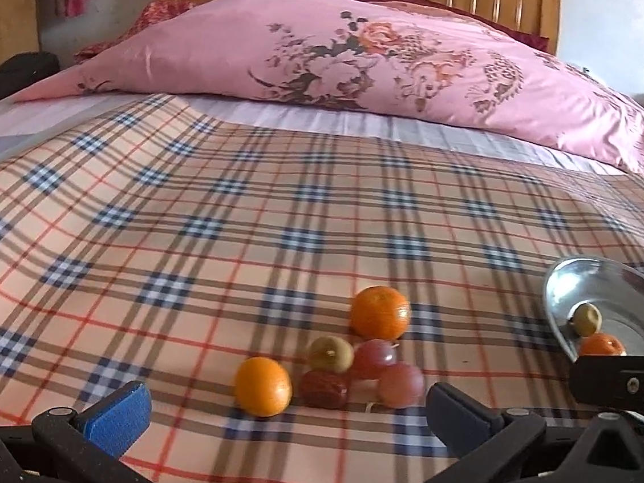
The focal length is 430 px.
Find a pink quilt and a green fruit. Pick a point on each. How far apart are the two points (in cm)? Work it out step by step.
Pink quilt: pixel (372, 59), depth ≈ 74.8 cm
Green fruit: pixel (330, 353), depth ≈ 26.1 cm
Offset across the image ≈ 50.1 cm
Depth offset = 74.8 − 26.1 = 48.7 cm
Total distance = √(offset across the image² + depth offset²) = √(50.1² + 48.7²) = 69.9 cm
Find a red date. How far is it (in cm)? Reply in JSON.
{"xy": [323, 389], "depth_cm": 24.9}
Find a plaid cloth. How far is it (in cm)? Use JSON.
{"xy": [98, 242], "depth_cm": 38.1}
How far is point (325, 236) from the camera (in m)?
0.411
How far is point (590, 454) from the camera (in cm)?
6.6
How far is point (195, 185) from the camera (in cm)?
48.9
